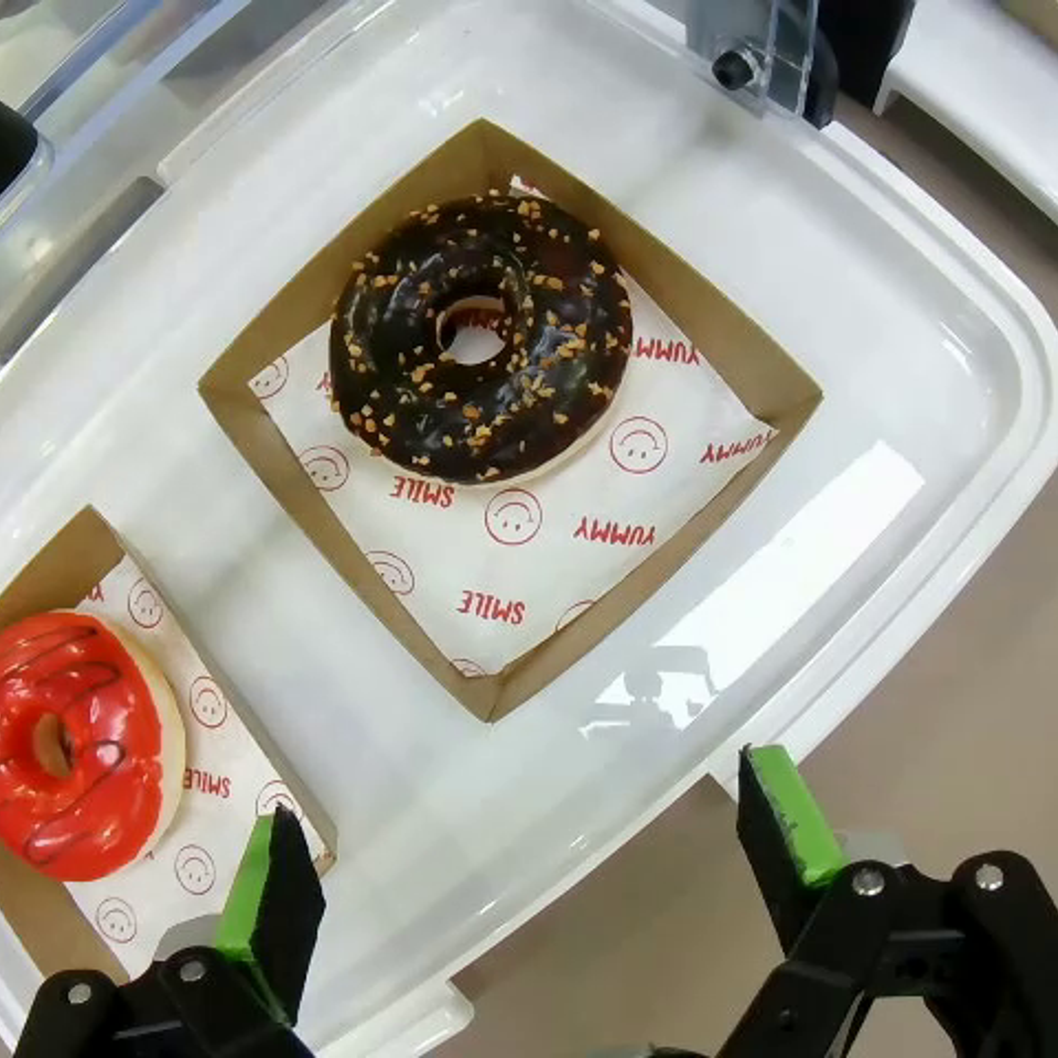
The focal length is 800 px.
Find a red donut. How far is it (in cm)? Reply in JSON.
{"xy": [71, 721], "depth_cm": 24.0}
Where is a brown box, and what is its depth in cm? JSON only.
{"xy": [481, 155], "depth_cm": 23.6}
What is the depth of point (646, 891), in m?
0.228
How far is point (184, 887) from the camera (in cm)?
25.3
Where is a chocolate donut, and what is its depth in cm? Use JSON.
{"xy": [516, 258], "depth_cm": 22.1}
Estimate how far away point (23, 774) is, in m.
0.239
